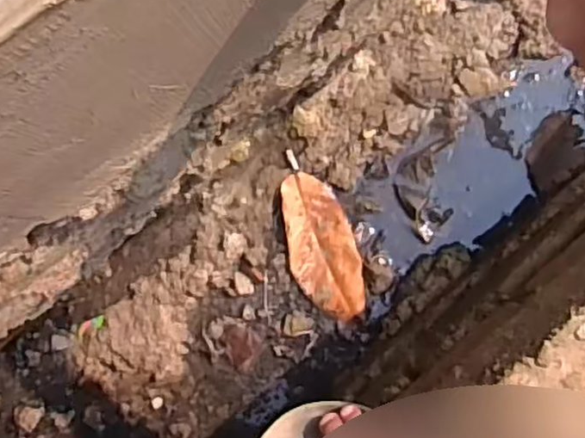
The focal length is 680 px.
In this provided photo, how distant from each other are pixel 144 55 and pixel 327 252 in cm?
54.6

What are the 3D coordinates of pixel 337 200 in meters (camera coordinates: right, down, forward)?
(0.062, -0.024, 0.931)

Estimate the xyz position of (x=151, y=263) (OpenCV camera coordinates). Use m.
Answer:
(-0.189, 0.061, 0.922)

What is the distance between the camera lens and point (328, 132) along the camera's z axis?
0.927m

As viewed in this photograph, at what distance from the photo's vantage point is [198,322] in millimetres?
904

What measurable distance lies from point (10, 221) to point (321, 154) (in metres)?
0.511

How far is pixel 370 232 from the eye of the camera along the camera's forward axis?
0.925 metres

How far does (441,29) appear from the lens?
3.099 ft

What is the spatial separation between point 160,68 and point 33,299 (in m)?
0.314

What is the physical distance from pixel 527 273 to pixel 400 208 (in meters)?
0.246

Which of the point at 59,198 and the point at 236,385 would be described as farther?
the point at 236,385

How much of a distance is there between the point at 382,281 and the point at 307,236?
12.0 centimetres

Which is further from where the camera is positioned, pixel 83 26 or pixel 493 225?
pixel 493 225

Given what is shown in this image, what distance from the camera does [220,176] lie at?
3.037ft

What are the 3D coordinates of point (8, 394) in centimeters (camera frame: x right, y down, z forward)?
(-36.6, 22.7, 88.9)

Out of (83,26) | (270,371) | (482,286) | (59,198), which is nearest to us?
(83,26)

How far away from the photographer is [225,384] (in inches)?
35.51

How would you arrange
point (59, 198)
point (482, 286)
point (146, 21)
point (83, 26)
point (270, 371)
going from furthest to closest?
point (270, 371) → point (482, 286) → point (59, 198) → point (146, 21) → point (83, 26)

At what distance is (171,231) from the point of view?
0.925 meters

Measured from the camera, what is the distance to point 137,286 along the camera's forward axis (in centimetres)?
90.9

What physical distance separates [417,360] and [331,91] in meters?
0.386

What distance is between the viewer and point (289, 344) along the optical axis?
0.903 meters

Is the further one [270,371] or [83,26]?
[270,371]
